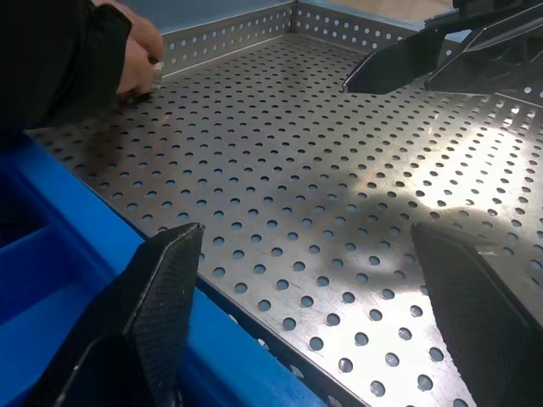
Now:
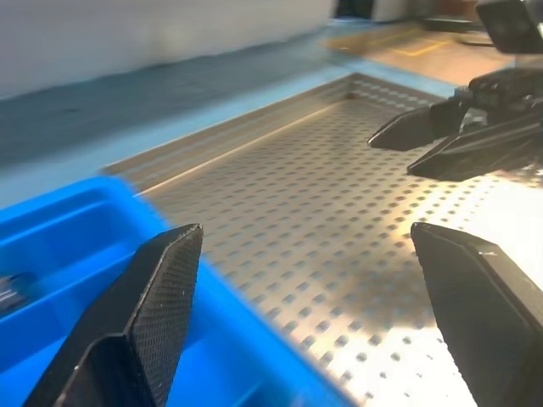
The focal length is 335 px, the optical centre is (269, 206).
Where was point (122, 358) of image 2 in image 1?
on the gripper
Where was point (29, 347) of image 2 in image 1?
out of view
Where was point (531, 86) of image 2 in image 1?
out of view
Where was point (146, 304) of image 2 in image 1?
on the gripper
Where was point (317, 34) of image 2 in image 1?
out of view
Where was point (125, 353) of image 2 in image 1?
on the gripper
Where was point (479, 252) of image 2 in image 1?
on the gripper
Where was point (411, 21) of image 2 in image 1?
out of view
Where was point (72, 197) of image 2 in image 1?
out of view
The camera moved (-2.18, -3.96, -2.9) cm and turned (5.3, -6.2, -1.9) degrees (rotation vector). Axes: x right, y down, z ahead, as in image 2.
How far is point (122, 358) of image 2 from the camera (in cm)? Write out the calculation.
In image 1: it moves with the camera, so can't triangulate
Estimated depth ≈ 6.0 cm
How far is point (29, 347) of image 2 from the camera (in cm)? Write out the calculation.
In image 1: out of view, so can't triangulate
Estimated depth ≈ 18.9 cm
